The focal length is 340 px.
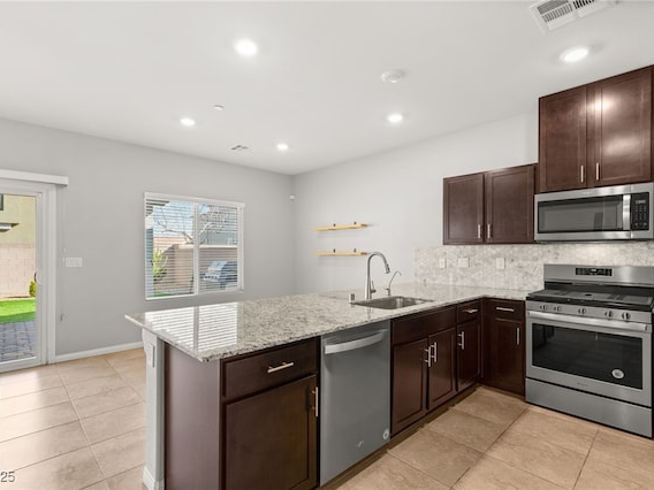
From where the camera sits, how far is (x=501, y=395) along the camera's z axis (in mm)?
3232

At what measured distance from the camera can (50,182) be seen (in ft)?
12.8

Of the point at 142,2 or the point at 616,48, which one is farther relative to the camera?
the point at 616,48

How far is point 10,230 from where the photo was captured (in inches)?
150

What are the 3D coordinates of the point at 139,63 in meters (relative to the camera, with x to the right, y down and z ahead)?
(-1.45, -1.41, 2.61)

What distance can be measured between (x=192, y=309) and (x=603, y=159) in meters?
3.47

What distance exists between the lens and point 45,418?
8.83 feet

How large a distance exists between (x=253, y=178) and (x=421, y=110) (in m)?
3.26

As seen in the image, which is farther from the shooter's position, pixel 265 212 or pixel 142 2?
pixel 265 212

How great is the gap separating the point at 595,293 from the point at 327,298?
2.30 metres

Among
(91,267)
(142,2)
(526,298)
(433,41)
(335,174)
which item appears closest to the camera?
(142,2)

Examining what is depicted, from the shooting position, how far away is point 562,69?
110 inches

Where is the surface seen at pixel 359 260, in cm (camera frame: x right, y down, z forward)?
(51, 24, 535)

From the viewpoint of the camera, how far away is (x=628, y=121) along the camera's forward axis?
2798mm

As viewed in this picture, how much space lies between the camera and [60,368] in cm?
379

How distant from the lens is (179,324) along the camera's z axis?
1858mm

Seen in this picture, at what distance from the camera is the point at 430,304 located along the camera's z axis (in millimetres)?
2674

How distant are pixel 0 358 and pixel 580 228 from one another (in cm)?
603

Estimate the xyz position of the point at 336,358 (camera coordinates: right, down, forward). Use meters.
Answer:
(0.05, 0.63, 1.90)

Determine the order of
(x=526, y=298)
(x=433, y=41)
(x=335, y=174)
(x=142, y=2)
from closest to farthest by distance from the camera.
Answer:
(x=142, y=2) → (x=433, y=41) → (x=526, y=298) → (x=335, y=174)

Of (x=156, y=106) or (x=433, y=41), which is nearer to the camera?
(x=433, y=41)

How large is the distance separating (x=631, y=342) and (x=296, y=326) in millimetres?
2504

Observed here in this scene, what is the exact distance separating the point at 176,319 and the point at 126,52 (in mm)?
1993
